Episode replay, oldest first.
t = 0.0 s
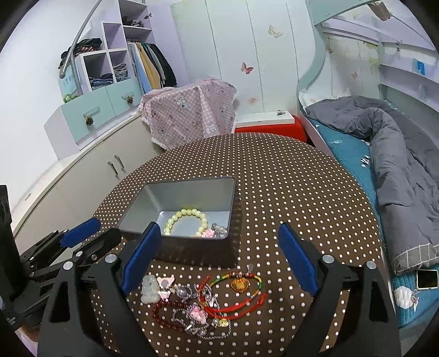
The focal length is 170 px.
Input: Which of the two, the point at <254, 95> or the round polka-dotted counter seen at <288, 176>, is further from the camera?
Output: point at <254, 95>
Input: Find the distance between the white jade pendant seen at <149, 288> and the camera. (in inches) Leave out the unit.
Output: 6.5
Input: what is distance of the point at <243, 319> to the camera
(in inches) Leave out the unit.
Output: 5.1
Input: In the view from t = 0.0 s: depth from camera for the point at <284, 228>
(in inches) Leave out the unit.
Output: 3.8
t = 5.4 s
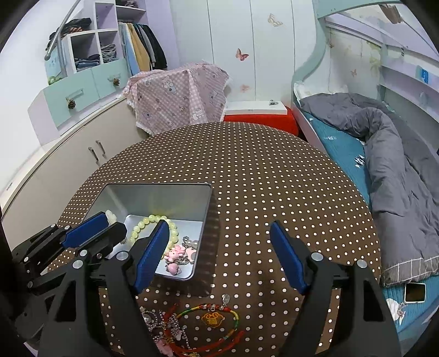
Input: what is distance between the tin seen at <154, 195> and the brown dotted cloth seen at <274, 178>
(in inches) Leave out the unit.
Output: 6.9
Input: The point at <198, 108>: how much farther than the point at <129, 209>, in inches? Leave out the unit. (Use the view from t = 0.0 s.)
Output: 32.3
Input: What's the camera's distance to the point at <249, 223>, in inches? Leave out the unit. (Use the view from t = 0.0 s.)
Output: 9.1
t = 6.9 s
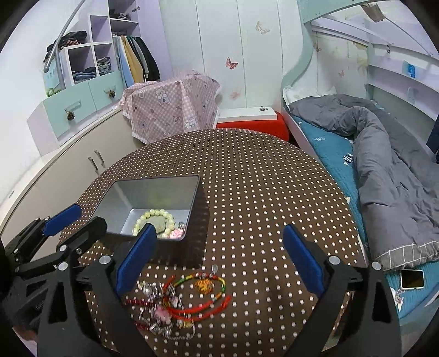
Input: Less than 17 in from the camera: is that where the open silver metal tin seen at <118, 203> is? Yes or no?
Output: yes
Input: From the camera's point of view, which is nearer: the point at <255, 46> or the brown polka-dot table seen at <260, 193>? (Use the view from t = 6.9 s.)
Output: brown polka-dot table seen at <260, 193>
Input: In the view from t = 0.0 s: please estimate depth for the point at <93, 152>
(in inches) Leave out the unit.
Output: 27.4
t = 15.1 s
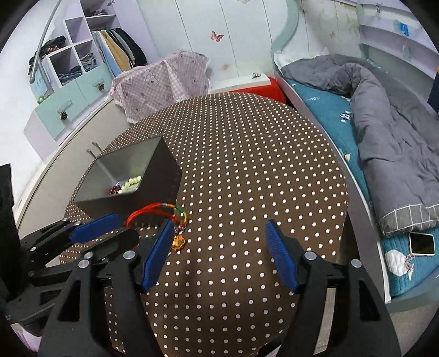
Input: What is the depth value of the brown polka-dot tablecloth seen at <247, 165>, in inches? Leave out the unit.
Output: 8.7
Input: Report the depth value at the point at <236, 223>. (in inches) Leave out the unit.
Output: 6.8
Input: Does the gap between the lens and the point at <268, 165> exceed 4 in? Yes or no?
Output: yes
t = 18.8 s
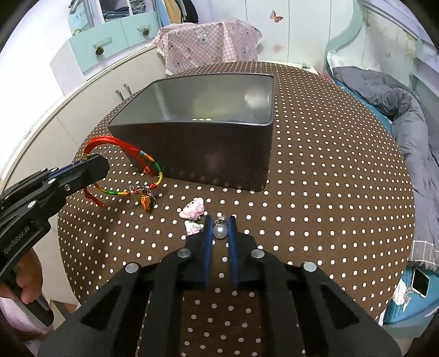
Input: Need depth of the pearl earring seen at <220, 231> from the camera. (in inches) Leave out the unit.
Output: 4.8
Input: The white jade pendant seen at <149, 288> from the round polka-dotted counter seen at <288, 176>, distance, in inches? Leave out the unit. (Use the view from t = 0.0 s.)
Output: 11.3
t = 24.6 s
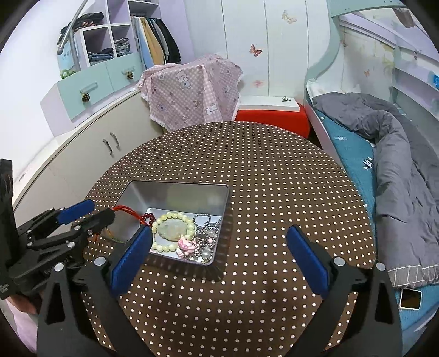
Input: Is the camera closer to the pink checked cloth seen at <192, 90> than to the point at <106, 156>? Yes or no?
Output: no
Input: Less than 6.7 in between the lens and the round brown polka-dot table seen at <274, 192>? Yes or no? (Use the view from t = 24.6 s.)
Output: no
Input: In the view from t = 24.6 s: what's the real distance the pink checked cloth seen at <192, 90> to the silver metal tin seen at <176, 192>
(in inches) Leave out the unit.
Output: 37.2
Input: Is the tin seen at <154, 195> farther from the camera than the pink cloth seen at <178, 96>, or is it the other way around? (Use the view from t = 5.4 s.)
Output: pink cloth
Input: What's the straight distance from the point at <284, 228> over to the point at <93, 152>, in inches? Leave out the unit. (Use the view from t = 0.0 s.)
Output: 36.5
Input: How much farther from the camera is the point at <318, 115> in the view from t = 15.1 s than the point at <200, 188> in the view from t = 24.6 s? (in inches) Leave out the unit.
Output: 20.5
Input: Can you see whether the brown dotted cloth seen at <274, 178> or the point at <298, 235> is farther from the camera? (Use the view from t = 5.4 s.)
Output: brown dotted cloth seen at <274, 178>
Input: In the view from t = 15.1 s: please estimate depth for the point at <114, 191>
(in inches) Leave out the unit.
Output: 10.3
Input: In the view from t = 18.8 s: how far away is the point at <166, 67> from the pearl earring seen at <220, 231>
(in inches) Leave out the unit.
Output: 47.3
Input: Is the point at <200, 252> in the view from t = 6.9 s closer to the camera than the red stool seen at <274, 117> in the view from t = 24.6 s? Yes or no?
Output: yes
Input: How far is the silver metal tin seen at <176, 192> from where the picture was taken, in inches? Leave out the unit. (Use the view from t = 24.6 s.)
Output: 8.4
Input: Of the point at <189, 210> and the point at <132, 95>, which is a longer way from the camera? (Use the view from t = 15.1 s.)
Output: point at <132, 95>
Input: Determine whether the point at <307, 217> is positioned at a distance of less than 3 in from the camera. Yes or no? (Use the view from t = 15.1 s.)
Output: no
